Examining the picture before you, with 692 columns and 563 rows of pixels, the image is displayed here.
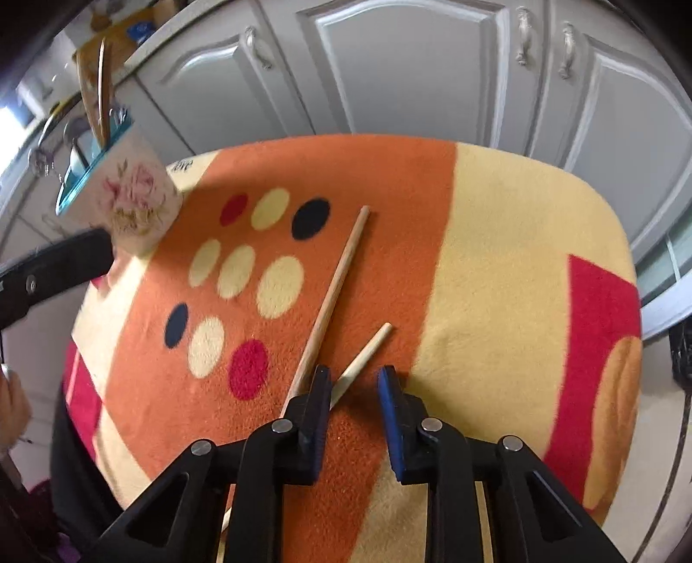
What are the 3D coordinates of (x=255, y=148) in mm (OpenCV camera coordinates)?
(-100, -170, 237)

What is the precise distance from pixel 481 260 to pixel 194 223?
23.9cm

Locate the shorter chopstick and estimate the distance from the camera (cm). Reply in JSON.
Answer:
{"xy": [368, 353], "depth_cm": 13.1}

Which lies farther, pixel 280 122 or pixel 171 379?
pixel 280 122

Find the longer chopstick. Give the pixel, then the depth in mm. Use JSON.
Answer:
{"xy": [335, 295], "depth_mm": 148}

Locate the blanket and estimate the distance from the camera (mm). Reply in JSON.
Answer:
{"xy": [497, 259], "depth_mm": 135}

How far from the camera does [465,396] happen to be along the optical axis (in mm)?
114

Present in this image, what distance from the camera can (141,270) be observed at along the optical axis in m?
0.214

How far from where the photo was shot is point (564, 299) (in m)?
0.117

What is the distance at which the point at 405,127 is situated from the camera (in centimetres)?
42.5

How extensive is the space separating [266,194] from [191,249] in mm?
81

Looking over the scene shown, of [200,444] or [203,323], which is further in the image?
[203,323]

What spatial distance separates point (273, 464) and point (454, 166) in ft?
0.677

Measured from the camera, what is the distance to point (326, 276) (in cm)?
15.6

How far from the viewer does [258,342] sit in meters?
0.150

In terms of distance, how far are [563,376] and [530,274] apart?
0.200ft

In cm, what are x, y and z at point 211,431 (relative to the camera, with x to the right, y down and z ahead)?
(-8.4, 7.6, 13.6)

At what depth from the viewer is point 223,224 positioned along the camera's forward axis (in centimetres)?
19.9

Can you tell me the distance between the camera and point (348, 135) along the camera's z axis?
0.207m
